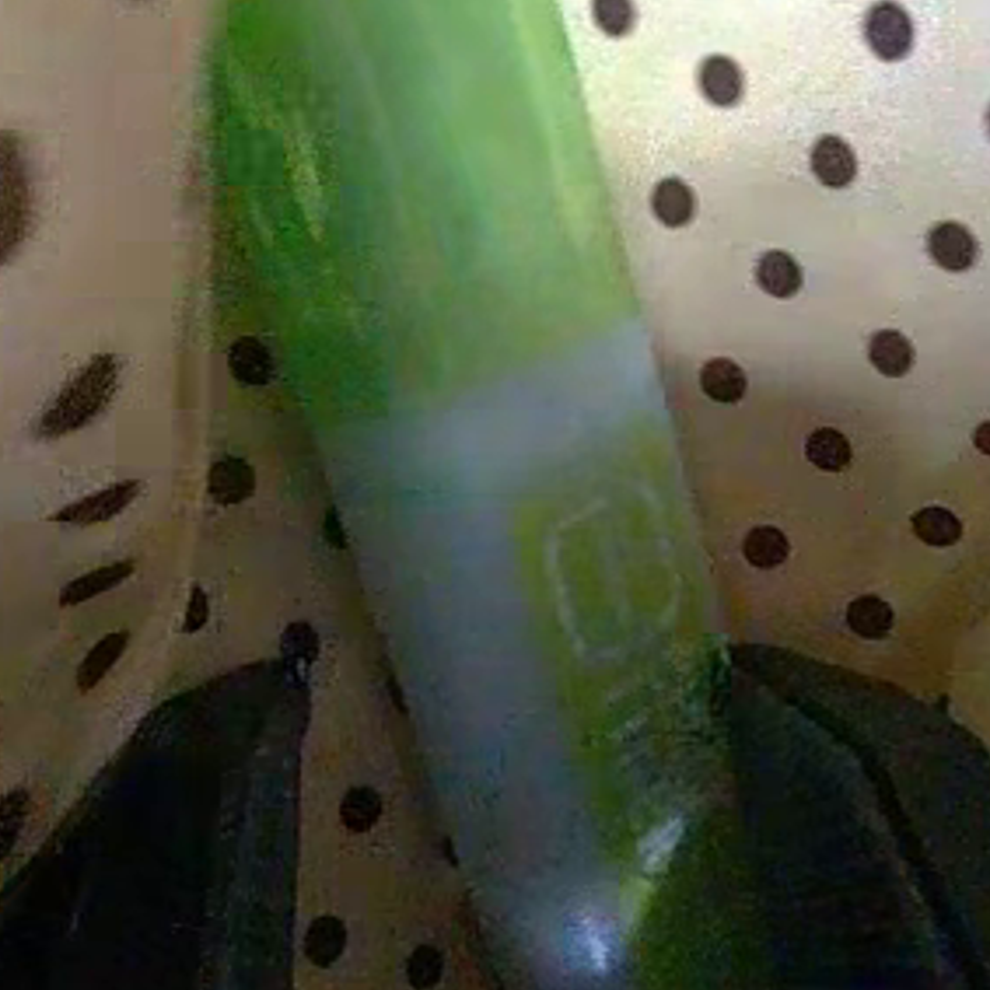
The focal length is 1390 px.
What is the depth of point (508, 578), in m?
0.093
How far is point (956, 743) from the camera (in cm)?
8.1
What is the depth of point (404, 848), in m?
0.109
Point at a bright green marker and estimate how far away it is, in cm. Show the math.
Position in the image: (453, 442)
Edges: (372, 614), (697, 526)
Size in pixels = sqrt((697 - 372)^2 + (614 - 526)^2) = 337 px
True size: about 2.3 cm
Distance from the camera = focal length * true size / size in pixels = 1390 * 2.3 / 337 = 9.5 cm
